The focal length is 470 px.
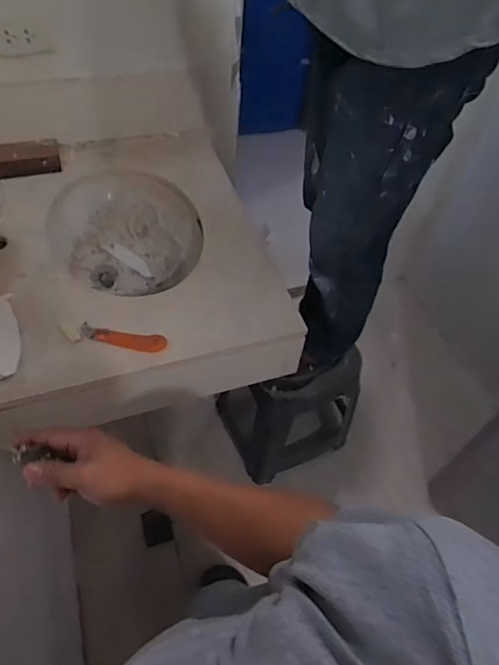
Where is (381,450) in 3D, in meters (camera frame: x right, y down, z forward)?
(0.484, 0.430, 1.733)

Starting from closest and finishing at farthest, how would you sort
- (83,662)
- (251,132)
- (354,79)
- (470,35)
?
(470,35), (354,79), (83,662), (251,132)

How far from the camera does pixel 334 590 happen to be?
27.0 cm

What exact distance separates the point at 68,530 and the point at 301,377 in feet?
2.560

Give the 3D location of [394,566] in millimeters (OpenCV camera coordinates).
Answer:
(80, 129, 261)

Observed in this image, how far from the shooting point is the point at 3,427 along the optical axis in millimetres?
779

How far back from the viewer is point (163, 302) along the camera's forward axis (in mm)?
910

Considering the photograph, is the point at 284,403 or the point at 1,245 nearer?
the point at 1,245

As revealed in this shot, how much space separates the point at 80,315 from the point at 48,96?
0.596 meters

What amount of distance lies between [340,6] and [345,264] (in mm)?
434

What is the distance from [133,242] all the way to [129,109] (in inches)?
13.00

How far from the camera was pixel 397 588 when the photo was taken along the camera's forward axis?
0.249m

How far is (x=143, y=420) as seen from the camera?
166.1 centimetres

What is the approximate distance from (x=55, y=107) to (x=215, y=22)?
426 mm

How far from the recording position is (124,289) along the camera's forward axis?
43.63 inches

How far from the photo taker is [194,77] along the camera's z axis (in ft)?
3.833

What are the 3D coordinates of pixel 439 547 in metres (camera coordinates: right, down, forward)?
(0.105, 0.119, 0.262)

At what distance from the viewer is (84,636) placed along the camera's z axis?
1281 mm

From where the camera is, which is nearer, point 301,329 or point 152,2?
point 301,329

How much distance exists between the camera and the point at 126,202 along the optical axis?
1184 mm

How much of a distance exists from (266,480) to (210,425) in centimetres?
28.2

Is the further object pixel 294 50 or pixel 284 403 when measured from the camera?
pixel 294 50

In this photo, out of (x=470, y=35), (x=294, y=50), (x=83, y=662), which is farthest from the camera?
(x=294, y=50)
